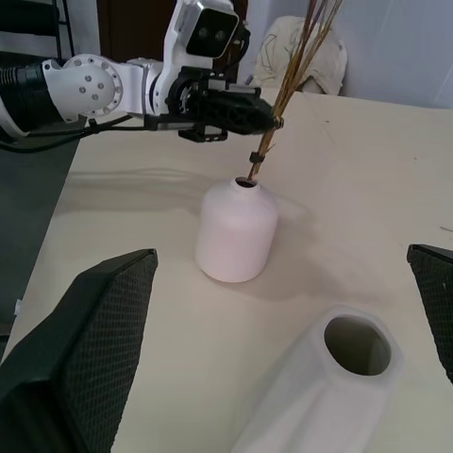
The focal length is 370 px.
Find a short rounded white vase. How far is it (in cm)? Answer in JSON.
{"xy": [239, 209], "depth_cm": 31.4}
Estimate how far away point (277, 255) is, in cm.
40.3
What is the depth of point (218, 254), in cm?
34.0
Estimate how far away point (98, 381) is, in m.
0.066
